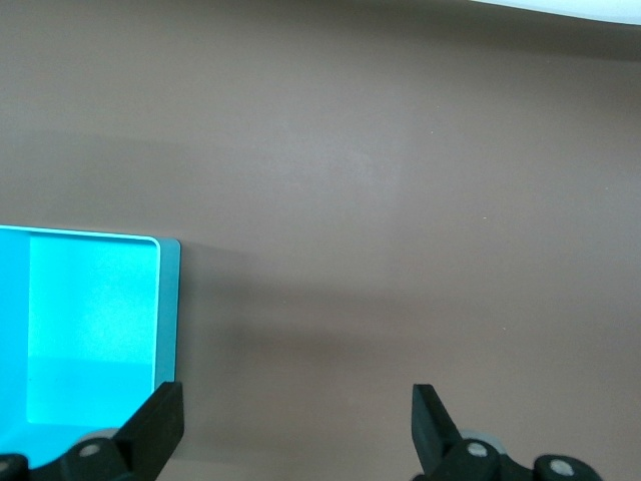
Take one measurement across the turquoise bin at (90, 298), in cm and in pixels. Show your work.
True span ≈ 30.4 cm
Edges: (90, 232), (90, 431)
Span in the image = 431 - 232 = 199 px
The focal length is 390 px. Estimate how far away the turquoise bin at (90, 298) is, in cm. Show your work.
Distance = focal length · true span / span in the image = 390 · 30.4 / 199 = 59.6 cm
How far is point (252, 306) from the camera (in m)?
0.589
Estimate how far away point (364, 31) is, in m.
0.555
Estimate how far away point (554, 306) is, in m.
0.599
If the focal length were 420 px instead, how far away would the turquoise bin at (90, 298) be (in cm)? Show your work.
Distance = focal length · true span / span in the image = 420 · 30.4 / 199 = 64.2 cm
